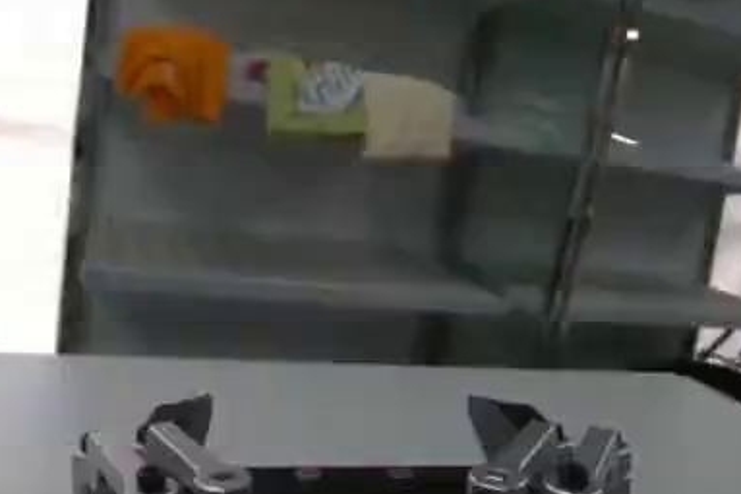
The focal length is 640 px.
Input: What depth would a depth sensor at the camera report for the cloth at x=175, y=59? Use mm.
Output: Roughly 1081 mm.
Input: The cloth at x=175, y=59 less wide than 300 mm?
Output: Yep
